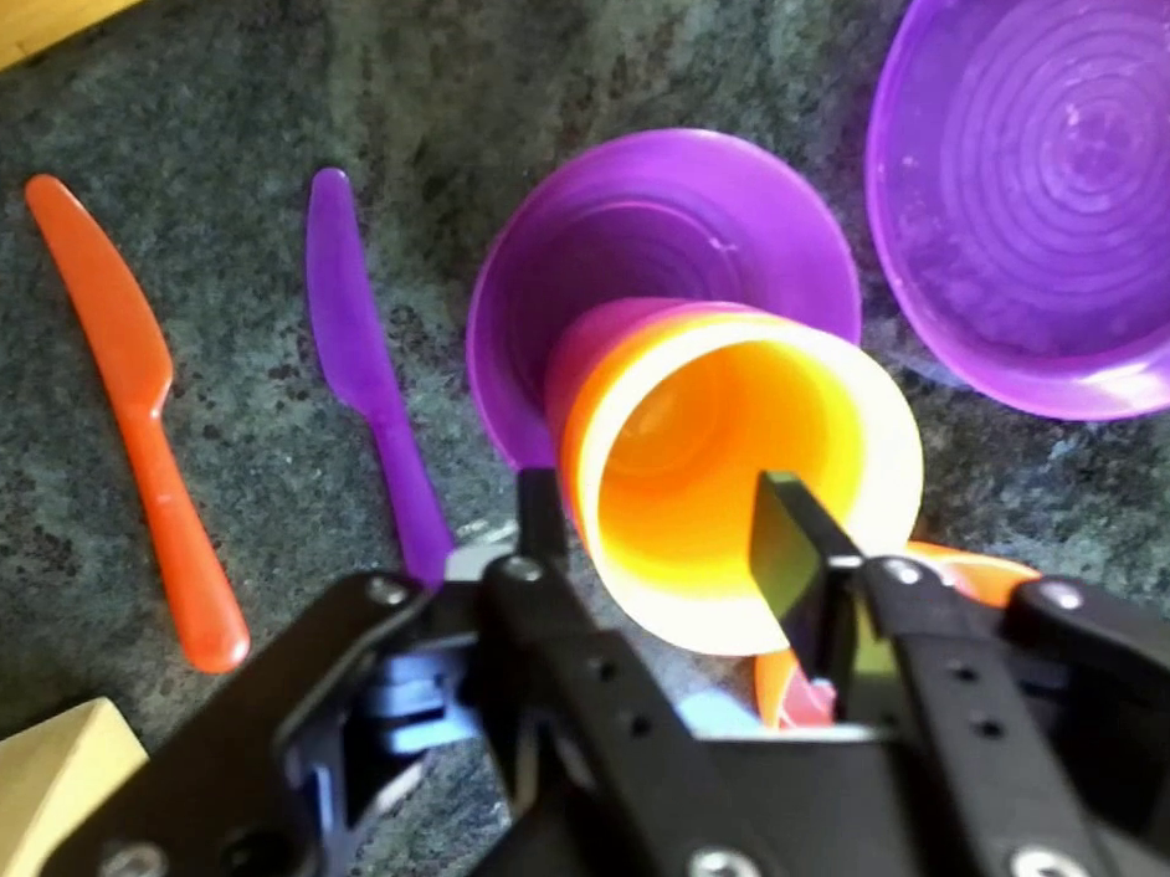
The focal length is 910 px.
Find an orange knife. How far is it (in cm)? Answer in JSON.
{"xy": [136, 394], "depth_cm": 29.7}
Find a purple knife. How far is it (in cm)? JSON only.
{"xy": [367, 354], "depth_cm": 30.5}
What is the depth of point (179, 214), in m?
0.290
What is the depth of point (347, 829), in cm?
10.4
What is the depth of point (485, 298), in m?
0.291
